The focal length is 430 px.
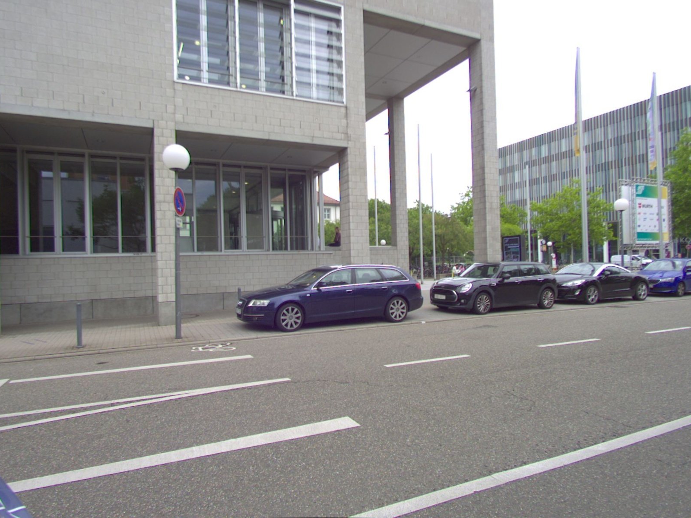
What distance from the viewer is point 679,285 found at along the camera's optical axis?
55.3 ft

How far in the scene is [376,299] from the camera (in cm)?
1046

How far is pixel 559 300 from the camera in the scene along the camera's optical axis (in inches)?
547

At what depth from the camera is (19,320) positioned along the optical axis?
36.2 feet

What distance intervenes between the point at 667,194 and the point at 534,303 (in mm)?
16572

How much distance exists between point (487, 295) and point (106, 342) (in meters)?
9.88

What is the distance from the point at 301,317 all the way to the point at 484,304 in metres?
5.46

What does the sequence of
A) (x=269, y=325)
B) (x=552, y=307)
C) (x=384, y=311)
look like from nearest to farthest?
1. (x=269, y=325)
2. (x=384, y=311)
3. (x=552, y=307)

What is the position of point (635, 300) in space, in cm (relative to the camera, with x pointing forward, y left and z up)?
(1576, -1021, -142)

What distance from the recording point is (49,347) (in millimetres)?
8593

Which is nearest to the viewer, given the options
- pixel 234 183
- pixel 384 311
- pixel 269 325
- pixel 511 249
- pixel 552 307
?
pixel 269 325

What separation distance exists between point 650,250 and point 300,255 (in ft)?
61.5

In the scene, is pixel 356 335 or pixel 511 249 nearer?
pixel 356 335

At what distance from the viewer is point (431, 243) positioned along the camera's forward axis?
132 feet

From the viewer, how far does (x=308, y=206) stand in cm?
1546

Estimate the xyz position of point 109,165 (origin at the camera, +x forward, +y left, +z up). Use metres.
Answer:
(12.65, 7.11, 2.76)

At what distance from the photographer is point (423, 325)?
11073mm

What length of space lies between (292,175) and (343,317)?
6.88m

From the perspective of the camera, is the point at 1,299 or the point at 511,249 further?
the point at 511,249

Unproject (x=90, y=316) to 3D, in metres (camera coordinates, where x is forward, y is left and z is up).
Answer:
(11.80, 7.21, -1.57)

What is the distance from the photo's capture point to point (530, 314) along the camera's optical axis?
43.4ft

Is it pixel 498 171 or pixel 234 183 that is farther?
pixel 234 183

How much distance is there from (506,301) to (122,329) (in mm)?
10548
